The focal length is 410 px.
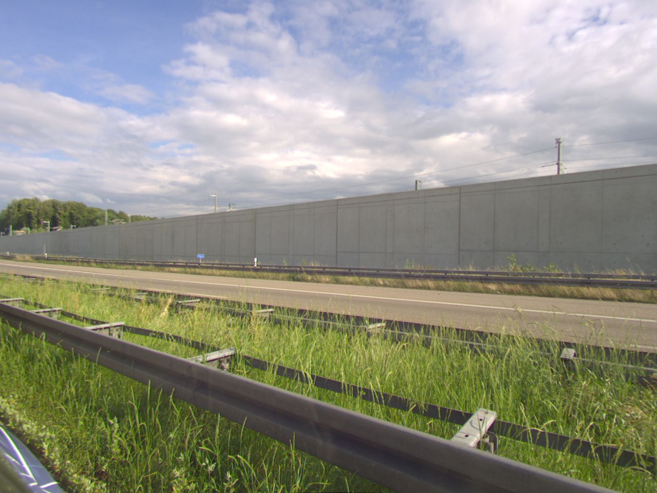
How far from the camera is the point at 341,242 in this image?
3135 cm

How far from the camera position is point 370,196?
2973cm

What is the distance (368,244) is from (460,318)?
19.8 metres

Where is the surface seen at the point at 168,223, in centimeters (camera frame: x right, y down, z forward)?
(-1882, -265, 4903)

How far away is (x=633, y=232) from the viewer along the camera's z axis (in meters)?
19.4

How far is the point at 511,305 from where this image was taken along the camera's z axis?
12857 millimetres

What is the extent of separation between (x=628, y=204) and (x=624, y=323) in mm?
13166

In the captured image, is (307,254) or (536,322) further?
(307,254)

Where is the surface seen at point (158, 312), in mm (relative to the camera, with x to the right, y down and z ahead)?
(-2860, 1075, 6991)

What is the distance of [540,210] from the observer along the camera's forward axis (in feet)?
72.5

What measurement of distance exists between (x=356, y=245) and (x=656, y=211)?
58.3ft

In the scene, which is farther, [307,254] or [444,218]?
[307,254]

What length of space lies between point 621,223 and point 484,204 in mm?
6912

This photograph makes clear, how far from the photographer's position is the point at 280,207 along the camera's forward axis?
36.1 m

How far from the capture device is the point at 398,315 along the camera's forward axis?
10.5m

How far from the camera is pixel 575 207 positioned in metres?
21.0

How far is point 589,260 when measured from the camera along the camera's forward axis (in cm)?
2055

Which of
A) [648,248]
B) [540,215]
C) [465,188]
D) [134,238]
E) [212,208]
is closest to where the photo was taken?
[648,248]

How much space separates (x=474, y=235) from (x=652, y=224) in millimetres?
8615

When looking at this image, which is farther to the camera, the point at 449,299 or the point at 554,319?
the point at 449,299

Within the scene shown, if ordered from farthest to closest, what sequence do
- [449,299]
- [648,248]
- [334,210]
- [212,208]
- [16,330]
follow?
[212,208], [334,210], [648,248], [449,299], [16,330]

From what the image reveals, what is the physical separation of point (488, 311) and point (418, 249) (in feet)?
51.1

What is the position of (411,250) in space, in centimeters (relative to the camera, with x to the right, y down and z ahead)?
(558, 27, 2744)
